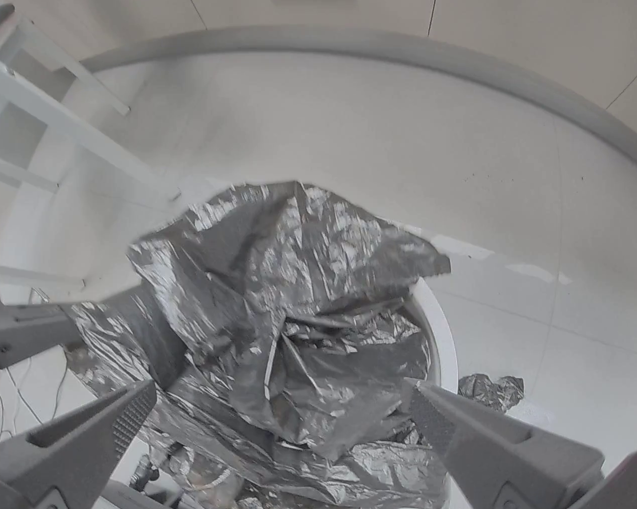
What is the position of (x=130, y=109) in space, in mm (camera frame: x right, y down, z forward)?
(-514, -417, 550)

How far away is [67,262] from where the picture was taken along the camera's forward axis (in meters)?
0.48

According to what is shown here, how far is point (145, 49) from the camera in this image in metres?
0.54

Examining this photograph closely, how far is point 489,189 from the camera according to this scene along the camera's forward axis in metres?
0.42

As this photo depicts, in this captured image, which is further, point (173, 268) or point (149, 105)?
point (149, 105)

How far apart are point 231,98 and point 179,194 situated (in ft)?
0.82

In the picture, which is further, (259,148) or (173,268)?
(259,148)

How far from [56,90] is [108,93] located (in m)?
0.56

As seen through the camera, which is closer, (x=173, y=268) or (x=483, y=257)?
(x=173, y=268)

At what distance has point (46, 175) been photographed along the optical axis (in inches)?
21.79

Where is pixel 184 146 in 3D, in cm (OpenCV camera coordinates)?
(-29.1, -24.4, 50.0)

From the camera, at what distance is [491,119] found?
0.45 m

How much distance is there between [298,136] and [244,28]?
11.45 inches

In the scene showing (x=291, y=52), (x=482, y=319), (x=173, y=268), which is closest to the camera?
(x=173, y=268)

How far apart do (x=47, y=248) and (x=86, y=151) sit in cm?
31.5

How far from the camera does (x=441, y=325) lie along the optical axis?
159mm

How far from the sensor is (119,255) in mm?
465

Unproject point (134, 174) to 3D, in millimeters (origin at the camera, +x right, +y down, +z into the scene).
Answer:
(-304, -138, 356)

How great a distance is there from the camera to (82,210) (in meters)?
0.50

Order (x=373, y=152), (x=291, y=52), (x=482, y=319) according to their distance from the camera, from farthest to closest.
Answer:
(x=291, y=52) → (x=373, y=152) → (x=482, y=319)

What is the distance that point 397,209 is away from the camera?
0.43m

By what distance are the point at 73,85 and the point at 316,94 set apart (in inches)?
41.46

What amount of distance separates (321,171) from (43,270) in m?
0.81
